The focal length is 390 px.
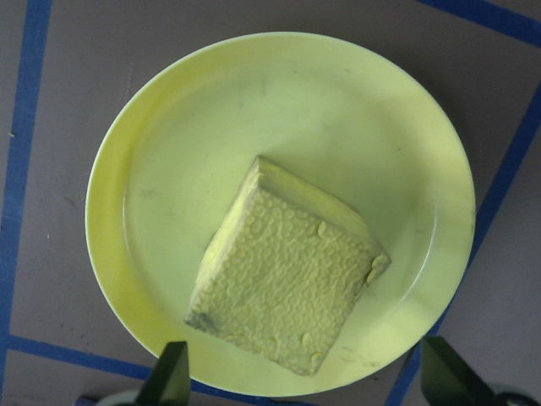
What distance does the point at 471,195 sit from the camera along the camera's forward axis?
18.8 cm

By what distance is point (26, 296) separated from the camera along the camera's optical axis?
214 mm

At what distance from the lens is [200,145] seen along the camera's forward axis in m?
0.187

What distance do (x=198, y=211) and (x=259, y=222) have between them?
0.205 feet

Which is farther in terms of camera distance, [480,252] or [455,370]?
[480,252]

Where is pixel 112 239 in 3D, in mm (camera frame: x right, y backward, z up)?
(-80, -193, -18)

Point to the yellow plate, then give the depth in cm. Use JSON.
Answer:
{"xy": [210, 126], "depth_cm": 18.5}

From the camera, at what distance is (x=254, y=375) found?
216 millimetres

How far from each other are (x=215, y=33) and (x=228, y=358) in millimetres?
168

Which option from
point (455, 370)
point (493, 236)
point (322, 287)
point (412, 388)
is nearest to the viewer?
point (455, 370)

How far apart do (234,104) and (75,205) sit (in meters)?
0.097

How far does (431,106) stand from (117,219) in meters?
0.157

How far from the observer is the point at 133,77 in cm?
18.1

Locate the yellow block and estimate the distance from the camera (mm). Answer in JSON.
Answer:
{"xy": [284, 279], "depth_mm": 151}

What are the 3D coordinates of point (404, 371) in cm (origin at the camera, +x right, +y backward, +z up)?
(8.0, -23.8, -10.3)

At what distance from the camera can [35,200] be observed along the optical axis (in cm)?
19.7

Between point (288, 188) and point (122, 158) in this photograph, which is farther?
point (122, 158)

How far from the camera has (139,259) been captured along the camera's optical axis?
0.204 metres

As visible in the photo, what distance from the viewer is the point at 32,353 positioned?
0.225 m
